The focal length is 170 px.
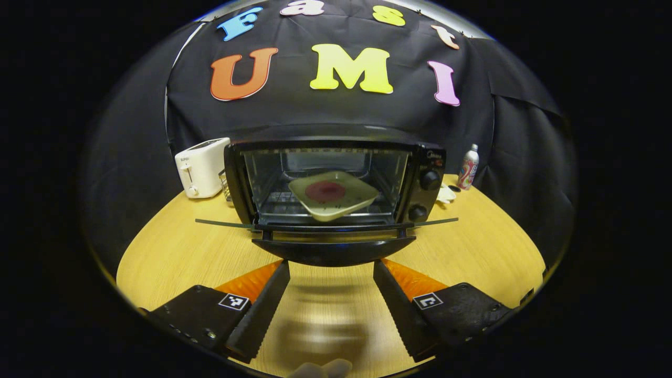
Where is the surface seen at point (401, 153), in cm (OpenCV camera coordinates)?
(9.2, -6.1, 21.3)

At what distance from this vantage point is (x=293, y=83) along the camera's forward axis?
1.617 feet

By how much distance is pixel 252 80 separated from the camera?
451mm

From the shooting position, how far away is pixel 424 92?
0.530 metres

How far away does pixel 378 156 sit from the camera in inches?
13.71

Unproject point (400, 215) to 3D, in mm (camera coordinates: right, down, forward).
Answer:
(108, 44, 260)

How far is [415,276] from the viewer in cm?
10.3

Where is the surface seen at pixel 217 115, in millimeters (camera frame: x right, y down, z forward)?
(-472, -350, 480)

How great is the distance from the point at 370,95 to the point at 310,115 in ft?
0.827

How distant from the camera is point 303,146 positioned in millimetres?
197

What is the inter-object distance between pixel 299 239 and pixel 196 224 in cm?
25.6

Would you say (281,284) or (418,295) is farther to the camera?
(281,284)

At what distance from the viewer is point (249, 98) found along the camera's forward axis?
0.486 meters

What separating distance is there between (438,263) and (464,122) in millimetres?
807

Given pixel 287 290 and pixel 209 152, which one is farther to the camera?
pixel 209 152

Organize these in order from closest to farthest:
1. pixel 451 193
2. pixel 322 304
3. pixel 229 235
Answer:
pixel 322 304 < pixel 229 235 < pixel 451 193

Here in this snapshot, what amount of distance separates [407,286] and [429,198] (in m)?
0.190

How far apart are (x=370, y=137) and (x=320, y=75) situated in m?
0.520

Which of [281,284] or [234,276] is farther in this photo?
[234,276]

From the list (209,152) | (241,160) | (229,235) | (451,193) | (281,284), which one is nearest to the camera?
(281,284)

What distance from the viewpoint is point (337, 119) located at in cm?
57.3

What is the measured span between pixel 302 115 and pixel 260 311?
0.634m

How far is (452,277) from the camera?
0.618 ft
